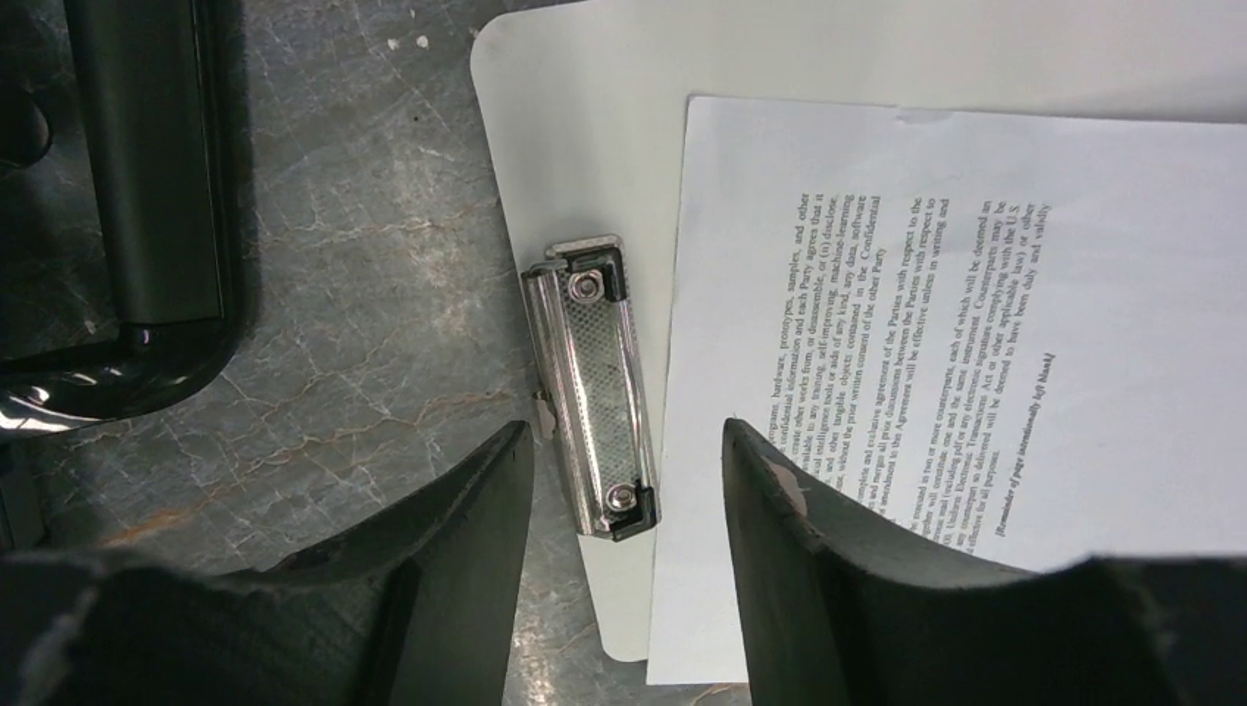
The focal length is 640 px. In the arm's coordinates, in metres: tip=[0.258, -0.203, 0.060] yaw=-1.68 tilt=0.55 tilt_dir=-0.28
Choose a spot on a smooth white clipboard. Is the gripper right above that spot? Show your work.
Smooth white clipboard: pixel (588, 133)
Going straight down, the gripper lands at: (610, 363)
Offset right in the picture: about -0.004 m
Offset up in the picture: about 0.066 m
Picture right, in the arm's axes = (cos(yaw), sin(yaw)) = (cos(-1.68), sin(-1.68)) = (-0.109, -0.994)
Picture up, in the arm's axes = (-sin(yaw), cos(yaw)) = (0.994, -0.109)
Move = offset right * picture right + offset up * picture up = -0.004 * (-0.109, -0.994) + 0.066 * (0.994, -0.109) = (0.066, -0.003) m
New position = tip + move = (0.258, -0.203) + (0.066, -0.003) = (0.324, -0.206) m
Length of the move = sqrt(0.066^2 + (-0.003)^2) = 0.066 m
Lined up (within 0.02 m)? 0.066 >= 0.02, so no
